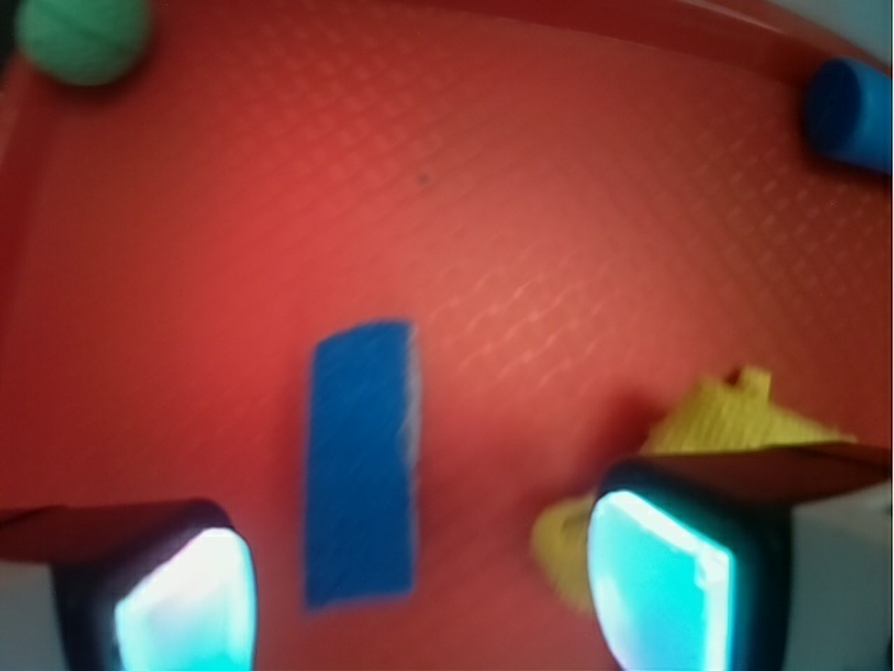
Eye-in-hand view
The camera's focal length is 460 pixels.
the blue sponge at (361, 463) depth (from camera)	0.113m.
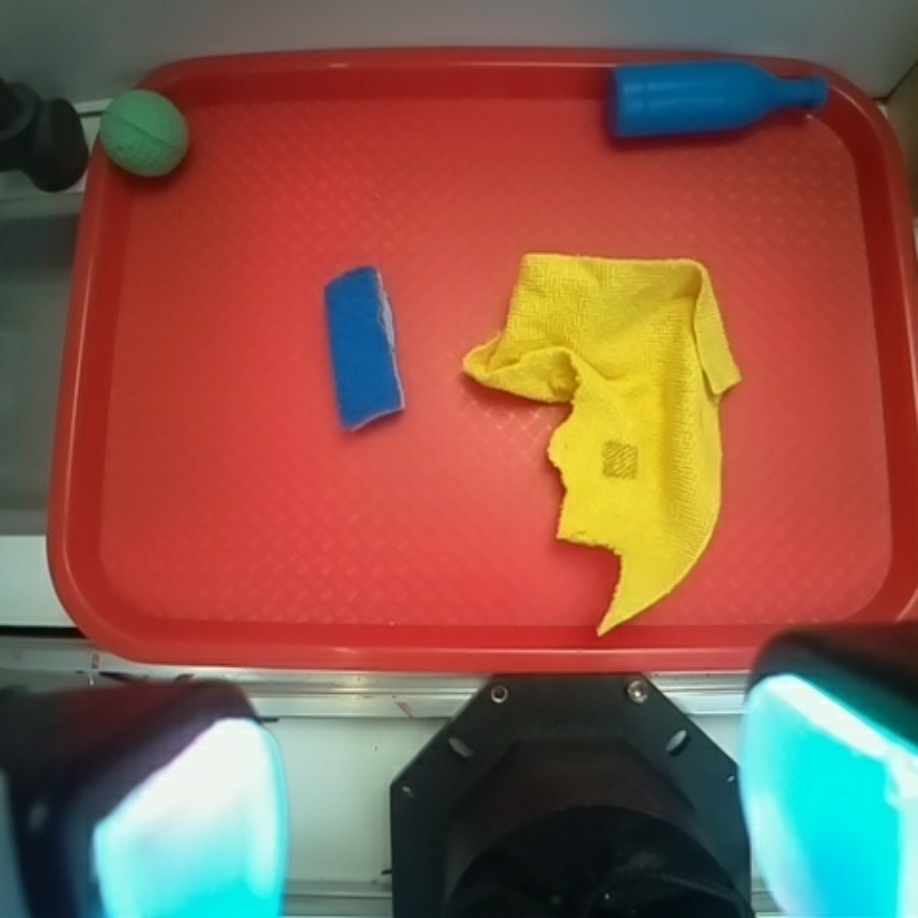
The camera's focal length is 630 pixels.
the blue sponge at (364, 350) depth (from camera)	0.280m.
